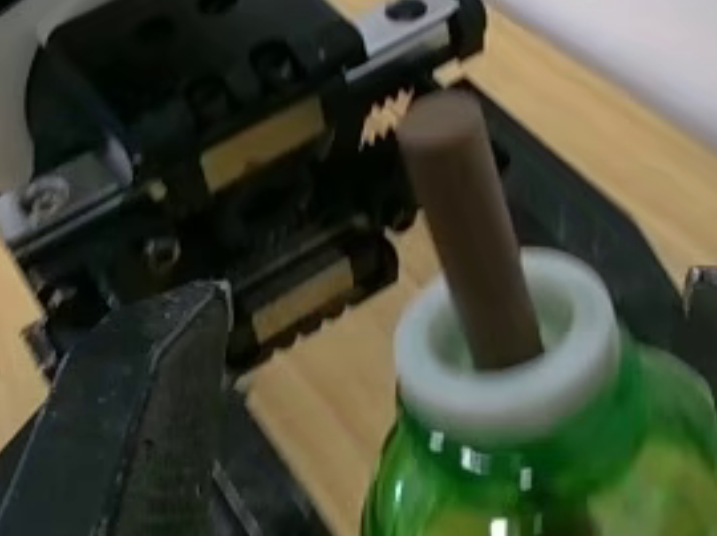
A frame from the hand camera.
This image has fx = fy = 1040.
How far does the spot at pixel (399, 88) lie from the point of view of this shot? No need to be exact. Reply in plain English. Maybe 15 centimeters.
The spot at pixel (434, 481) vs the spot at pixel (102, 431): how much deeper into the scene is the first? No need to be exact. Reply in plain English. 3 centimeters behind.
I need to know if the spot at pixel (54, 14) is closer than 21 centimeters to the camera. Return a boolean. True
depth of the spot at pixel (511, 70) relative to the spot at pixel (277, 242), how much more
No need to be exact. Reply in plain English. Roughly 26 centimeters farther from the camera.
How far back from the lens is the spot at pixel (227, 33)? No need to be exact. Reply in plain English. That's 14 centimeters.
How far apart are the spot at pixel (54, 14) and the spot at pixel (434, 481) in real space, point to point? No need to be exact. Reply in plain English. It comes to 8 centimeters.
